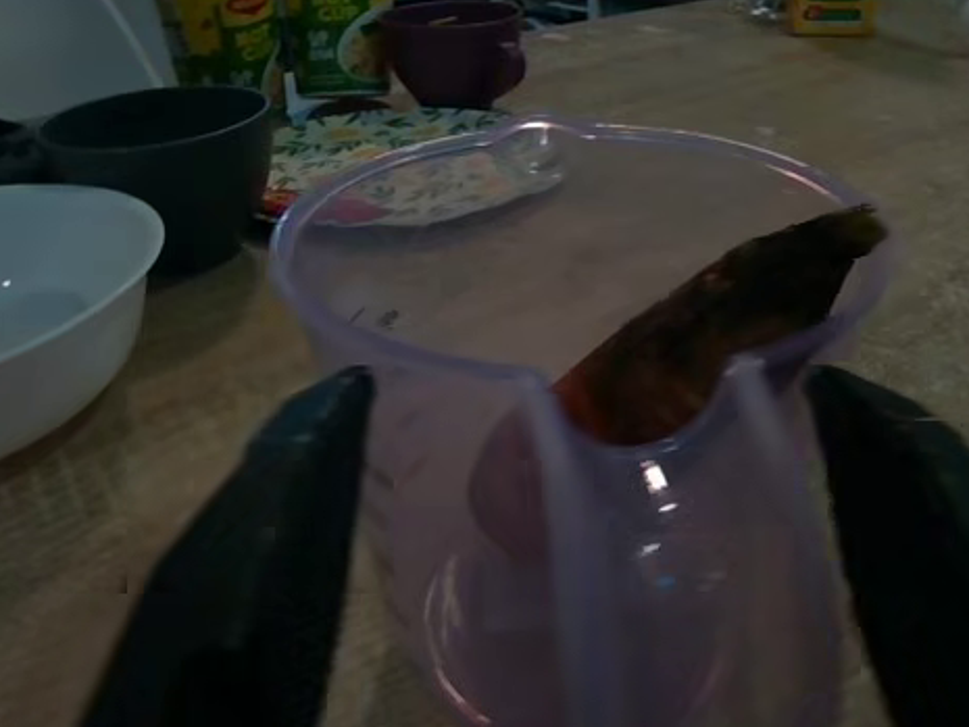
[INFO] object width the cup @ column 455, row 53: 79 millimetres.
